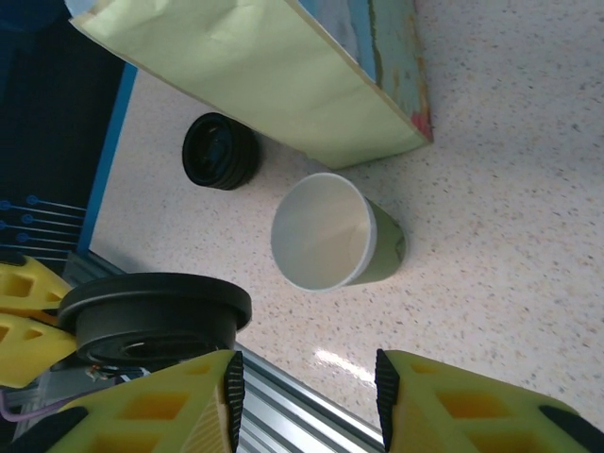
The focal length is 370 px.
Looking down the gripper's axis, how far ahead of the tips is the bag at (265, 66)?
approx. 17.7 centimeters
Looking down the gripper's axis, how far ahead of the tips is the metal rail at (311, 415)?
approx. 18.3 centimeters
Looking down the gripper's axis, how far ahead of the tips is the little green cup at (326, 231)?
approx. 23.8 centimeters
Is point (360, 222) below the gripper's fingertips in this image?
no
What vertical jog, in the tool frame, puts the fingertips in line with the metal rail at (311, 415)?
down by 26.2 centimeters
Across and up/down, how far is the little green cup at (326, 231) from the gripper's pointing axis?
right by 1.8 centimeters, down by 8.0 centimeters
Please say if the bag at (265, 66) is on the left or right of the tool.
left
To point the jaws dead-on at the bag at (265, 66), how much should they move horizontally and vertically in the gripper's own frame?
left by 2.5 centimeters, up by 6.2 centimeters
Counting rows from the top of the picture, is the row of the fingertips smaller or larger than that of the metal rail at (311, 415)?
smaller
